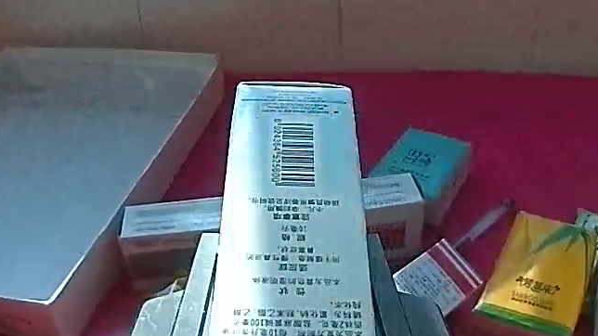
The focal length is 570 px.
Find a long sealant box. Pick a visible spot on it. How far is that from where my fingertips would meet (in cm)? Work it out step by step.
Where the fingertips would meet: pixel (289, 275), depth ≈ 12.9 cm
Long sealant box: pixel (290, 307), depth ≈ 7.9 cm
Forward = object depth − fingertip depth = 7.9 − 12.9 = -5.0 cm
Right of the fingertips ≈ 0.0 cm
Down from the fingertips ≈ -0.9 cm
Straight-line distance = √(forward² + right² + down²) = √((-5.0)² + 0.0² + (-0.9)²) = 5.1 cm
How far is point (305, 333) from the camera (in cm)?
7.6
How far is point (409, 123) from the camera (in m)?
0.466
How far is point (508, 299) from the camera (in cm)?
25.9
